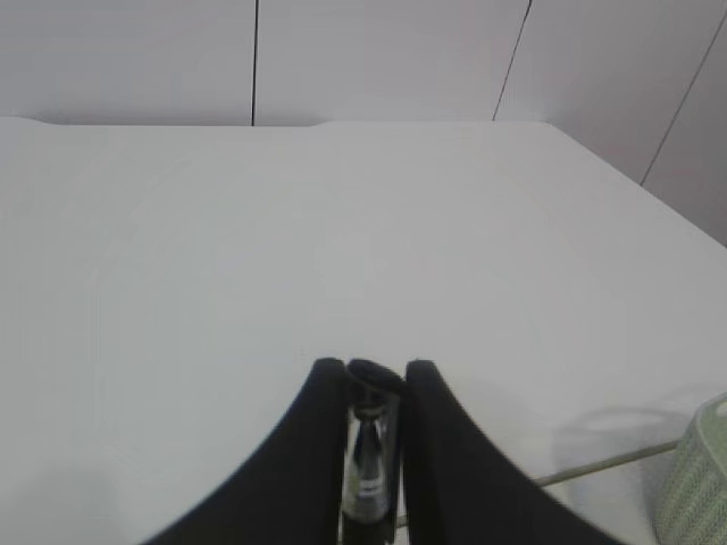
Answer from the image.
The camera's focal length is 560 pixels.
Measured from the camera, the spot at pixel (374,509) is 12 centimeters away.
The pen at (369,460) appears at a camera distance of 11 centimeters.
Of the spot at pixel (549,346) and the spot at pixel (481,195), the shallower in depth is the spot at pixel (549,346).
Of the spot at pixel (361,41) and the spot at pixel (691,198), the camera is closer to the spot at pixel (361,41).
